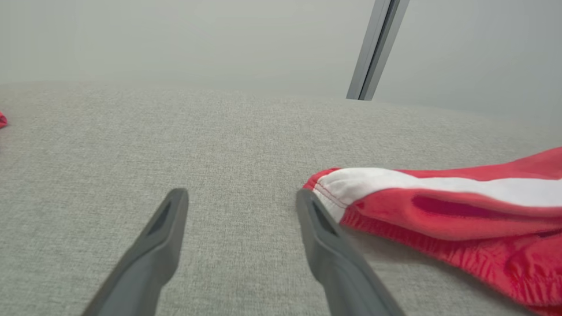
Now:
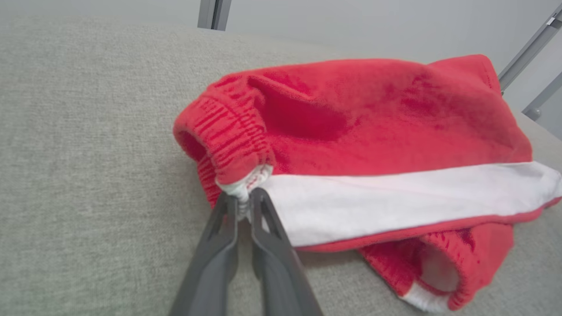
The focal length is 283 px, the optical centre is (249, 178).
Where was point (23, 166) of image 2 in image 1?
[285, 216]
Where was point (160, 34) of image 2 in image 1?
[346, 113]
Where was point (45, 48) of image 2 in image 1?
[271, 126]
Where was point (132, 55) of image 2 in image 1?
[331, 132]
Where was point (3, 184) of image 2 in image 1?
[277, 228]
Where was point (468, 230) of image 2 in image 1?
out of view
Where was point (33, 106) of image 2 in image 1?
[279, 172]
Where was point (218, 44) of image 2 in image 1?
[394, 120]
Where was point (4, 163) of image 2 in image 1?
[274, 213]
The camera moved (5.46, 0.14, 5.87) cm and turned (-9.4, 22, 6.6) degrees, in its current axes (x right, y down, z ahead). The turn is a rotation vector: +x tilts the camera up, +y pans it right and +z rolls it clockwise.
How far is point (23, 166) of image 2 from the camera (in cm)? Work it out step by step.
Same point in image 1: (285, 216)
Lens distortion: small
With the camera's turn undone = (285, 216) rotated by (9.4, -22, -6.6) degrees = (176, 171)
Shift in x = 176 − 23 = 153 px
Pixels from centre = 176 − 249 = -73 px
Depth = (focal length × move right − pixels from centre × move ahead) ÷ shift = (283 × 5.46 − (-73) × 5.87) ÷ 153 = (1545.18 − (-428.51)) ÷ 153 = 1973.69 ÷ 153 = 12.9 cm
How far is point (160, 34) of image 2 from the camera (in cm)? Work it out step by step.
Same point in image 1: (346, 113)
Lens distortion: small
With the camera's turn undone = (346, 113) rotated by (9.4, -22, -6.6) degrees = (225, 61)
Shift in x = 225 − 160 = 65 px
Pixels from centre = 225 − 249 = -24 px
Depth = (focal length × move right − pixels from centre × move ahead) ÷ shift = (283 × 5.46 − (-24) × 5.87) ÷ 65 = (1545.18 − (-140.88)) ÷ 65 = 1686.06 ÷ 65 = 25.9 cm
